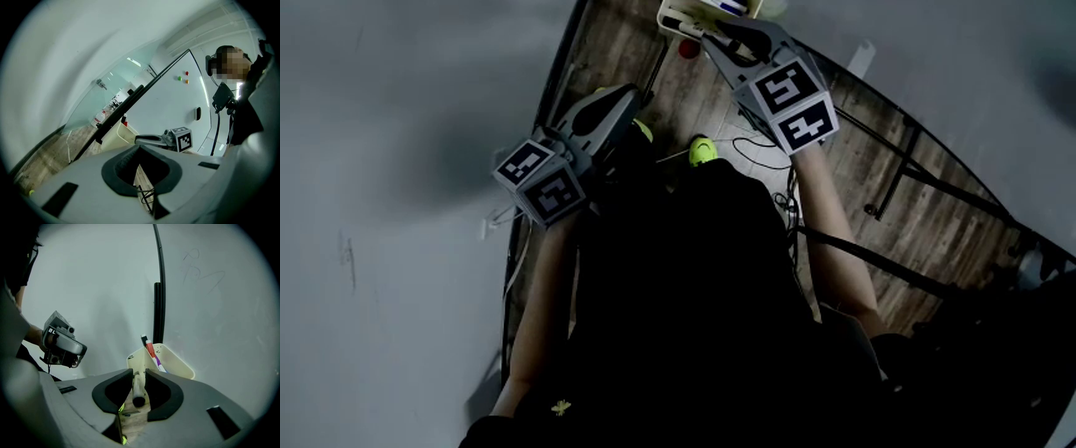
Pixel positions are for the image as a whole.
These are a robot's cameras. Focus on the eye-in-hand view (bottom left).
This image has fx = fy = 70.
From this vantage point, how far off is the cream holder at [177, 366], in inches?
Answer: 5.3 in
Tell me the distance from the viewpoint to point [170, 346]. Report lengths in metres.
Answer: 0.151 m
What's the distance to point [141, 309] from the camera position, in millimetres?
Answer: 579 mm
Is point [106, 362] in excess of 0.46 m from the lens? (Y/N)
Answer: Y
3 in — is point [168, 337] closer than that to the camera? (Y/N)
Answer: N
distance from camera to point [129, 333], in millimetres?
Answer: 622 mm
